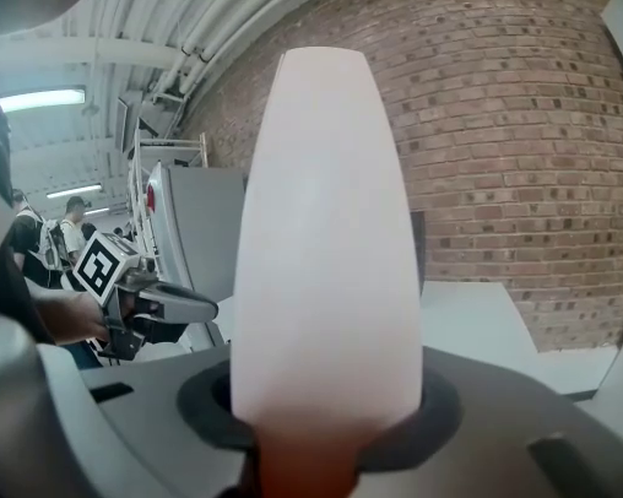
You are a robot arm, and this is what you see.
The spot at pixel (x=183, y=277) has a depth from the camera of 893 millimeters.
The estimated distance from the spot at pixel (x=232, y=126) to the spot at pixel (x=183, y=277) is 1187 millimeters.
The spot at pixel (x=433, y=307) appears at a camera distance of 548 millimeters.
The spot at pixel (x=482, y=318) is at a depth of 415 millimeters.
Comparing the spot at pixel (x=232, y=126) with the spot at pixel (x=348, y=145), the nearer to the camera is the spot at pixel (x=348, y=145).
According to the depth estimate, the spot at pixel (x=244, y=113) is 1146 millimeters from the camera.
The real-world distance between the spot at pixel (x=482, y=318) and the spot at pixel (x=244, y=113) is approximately 1740 millimeters.
